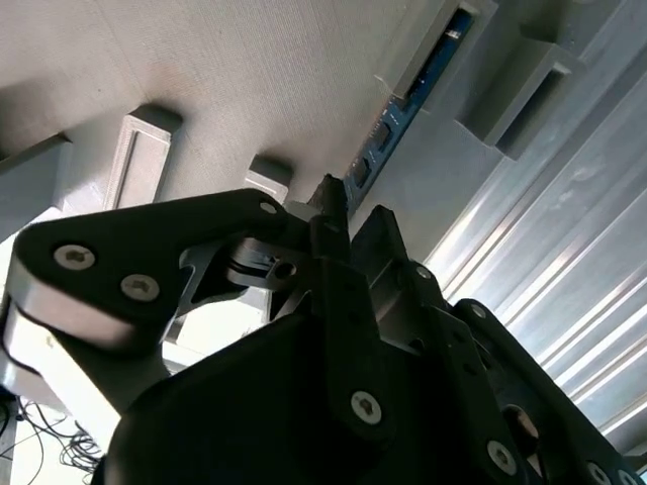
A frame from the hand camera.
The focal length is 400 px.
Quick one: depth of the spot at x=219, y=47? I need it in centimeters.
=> 14.2 centimeters
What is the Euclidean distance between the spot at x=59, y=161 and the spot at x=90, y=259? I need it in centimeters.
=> 11.6 centimeters
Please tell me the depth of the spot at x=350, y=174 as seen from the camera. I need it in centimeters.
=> 16.1 centimeters
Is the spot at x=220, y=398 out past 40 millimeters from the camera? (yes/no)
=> yes
